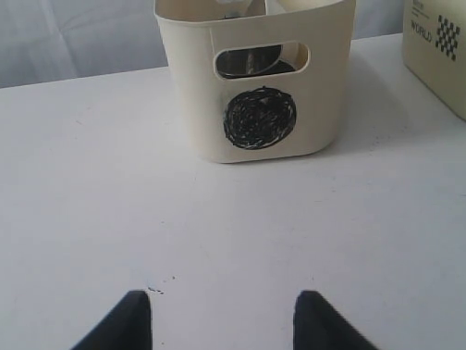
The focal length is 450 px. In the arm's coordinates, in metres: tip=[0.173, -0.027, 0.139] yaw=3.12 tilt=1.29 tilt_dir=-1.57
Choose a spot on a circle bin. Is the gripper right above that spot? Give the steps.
Circle bin: pixel (255, 84)
Where the gripper would land: below the picture
Gap right in the picture ≈ 0.026 m
Gap up in the picture ≈ 0.270 m
Picture right, in the arm's axes = (cos(yaw), sin(yaw)) = (cos(3.12), sin(3.12)) = (-1.000, 0.022)
Picture up, in the arm's axes = (-sin(yaw), cos(yaw)) = (-0.022, -1.000)
Move = gap right × picture right + gap up × picture up = 0.026 × (-1.000, 0.022) + 0.270 × (-0.022, -1.000) = (-0.032, -0.269) m
New position = tip + move = (0.173, -0.027) + (-0.032, -0.269) = (0.141, -0.296) m
Distance to move = √((-0.032)² + (-0.269)²) = 0.271 m
Lined up (within 0.02 m)? 0.271 ≥ 0.02, so no
